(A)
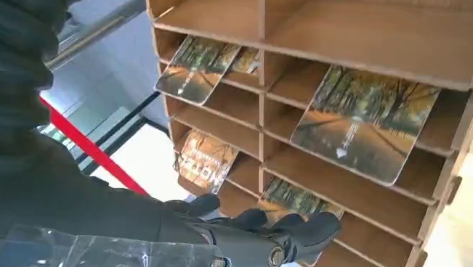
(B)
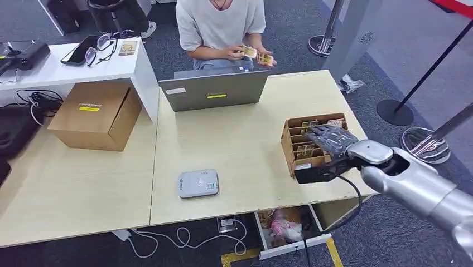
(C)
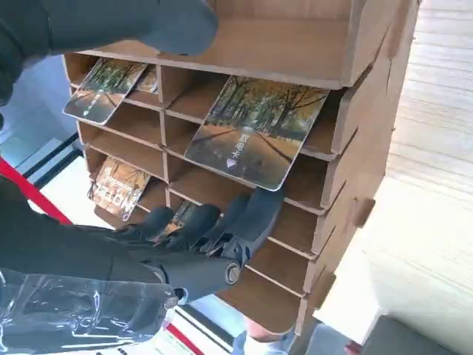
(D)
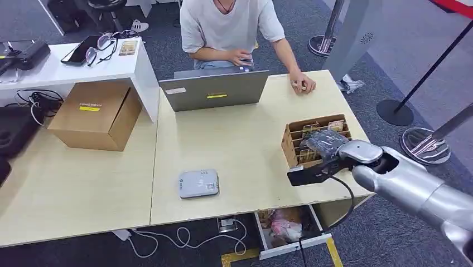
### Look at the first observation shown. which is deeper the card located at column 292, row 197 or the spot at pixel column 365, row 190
The card located at column 292, row 197, I'd say.

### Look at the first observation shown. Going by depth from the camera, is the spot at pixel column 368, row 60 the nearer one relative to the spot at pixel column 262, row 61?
Yes.

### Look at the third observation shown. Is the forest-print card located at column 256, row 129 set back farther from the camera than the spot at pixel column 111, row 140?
No.

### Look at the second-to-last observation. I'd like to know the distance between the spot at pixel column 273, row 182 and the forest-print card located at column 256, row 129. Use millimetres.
About 22 mm apart.

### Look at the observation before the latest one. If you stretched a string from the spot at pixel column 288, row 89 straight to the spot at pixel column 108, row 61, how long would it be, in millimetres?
Best guess: 102 mm.

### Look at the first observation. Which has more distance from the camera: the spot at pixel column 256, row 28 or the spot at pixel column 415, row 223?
That would be the spot at pixel column 256, row 28.

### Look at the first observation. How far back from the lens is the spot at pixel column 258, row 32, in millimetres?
Approximately 133 mm.

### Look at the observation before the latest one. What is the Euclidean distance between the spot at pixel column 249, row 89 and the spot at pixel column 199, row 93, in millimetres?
My estimate is 28 mm.

